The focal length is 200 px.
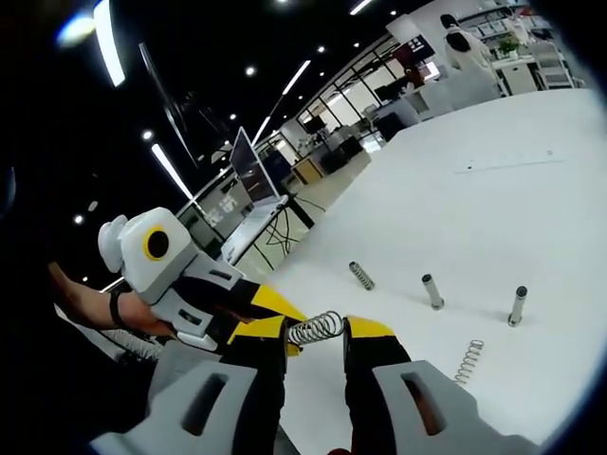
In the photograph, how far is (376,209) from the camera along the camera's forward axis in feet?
1.61

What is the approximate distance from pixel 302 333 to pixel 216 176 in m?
5.79

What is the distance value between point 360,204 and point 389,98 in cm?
505.9

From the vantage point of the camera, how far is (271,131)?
5342 mm

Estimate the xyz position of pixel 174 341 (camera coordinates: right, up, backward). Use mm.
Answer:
(-272, -216, -281)

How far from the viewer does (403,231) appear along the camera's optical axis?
1.160 feet

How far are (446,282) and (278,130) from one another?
6052 mm

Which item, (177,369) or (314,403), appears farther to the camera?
(177,369)

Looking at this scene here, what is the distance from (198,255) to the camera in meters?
0.18

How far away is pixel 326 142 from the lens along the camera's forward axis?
4.80 m

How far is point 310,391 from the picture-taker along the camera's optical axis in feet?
0.69

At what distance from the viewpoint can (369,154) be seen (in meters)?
4.10

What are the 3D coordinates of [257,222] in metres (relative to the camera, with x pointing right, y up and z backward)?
(-0.166, 0.029, -0.592)

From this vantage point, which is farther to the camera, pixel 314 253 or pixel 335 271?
pixel 314 253

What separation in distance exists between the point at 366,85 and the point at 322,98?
1.37m

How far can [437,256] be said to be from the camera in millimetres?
254

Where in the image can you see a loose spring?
(467,360)

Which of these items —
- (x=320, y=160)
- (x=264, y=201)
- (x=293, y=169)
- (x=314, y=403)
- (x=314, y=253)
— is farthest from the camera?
(x=293, y=169)
